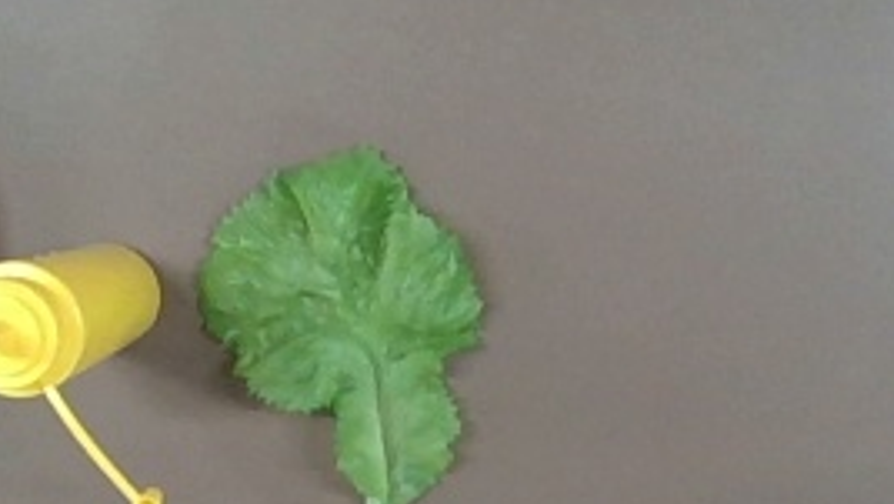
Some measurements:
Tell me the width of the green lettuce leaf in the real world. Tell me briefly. Something like 14.1 centimetres.
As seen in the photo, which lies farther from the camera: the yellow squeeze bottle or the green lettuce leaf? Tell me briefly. Looks like the green lettuce leaf.
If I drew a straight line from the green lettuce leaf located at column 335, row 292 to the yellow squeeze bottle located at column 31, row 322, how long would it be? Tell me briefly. Around 16.5 centimetres.
